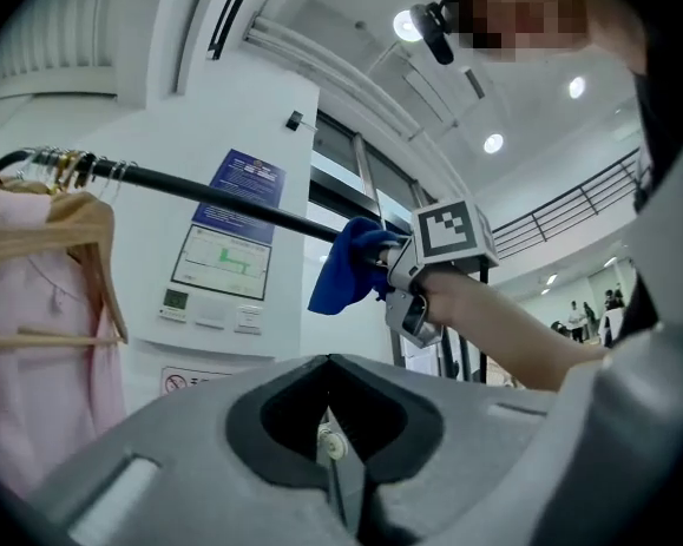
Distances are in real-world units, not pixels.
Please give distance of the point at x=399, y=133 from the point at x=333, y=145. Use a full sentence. Measured point to point, the point at x=399, y=133 and the point at x=333, y=145 are 157.6 centimeters apart.
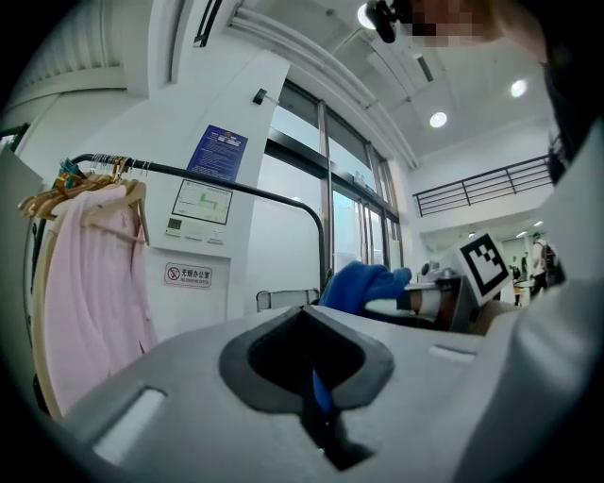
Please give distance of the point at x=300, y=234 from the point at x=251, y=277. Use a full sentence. Measured point to point, the point at x=300, y=234 and the point at x=251, y=277 are 63.8 centimeters apart.
